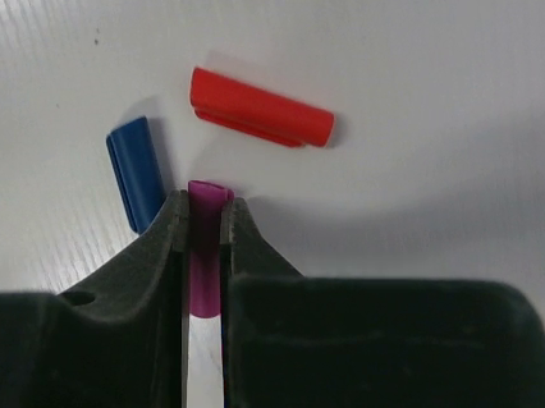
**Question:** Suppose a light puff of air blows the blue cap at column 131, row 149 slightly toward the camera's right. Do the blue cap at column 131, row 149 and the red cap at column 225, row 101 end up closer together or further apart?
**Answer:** closer together

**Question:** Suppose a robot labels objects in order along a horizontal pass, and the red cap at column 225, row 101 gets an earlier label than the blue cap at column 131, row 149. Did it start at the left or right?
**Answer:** right

